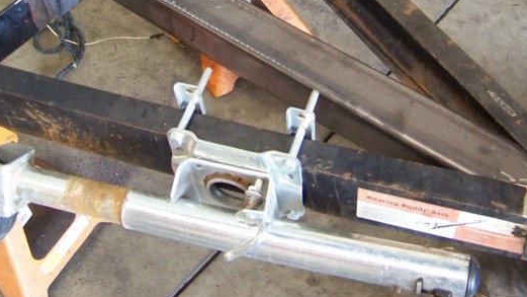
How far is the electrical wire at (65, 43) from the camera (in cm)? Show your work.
Opposite edges: (46, 26), (77, 67)
Real size ≈ 11.9 cm
Size in the image = √((77 − 46)² + (67 − 26)²) = 51 px
Focal length ≈ 740 px
Distance = focal length × real size / size in the image = 740 × 11.9 / 51 = 172.7 cm
